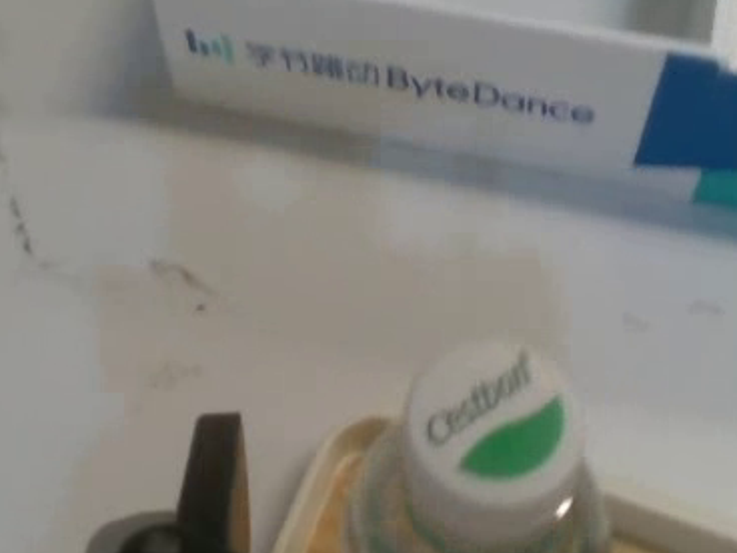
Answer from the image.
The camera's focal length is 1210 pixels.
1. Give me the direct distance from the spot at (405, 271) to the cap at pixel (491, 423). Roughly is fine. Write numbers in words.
Two hundred thirty-eight millimetres
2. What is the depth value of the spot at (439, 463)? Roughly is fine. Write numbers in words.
Two hundred twelve millimetres
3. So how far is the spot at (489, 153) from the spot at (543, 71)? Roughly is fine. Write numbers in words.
Fifty-seven millimetres
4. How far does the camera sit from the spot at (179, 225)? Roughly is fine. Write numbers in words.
Four hundred sixty-one millimetres
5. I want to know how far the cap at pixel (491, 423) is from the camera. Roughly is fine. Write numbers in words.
Two hundred fifteen millimetres
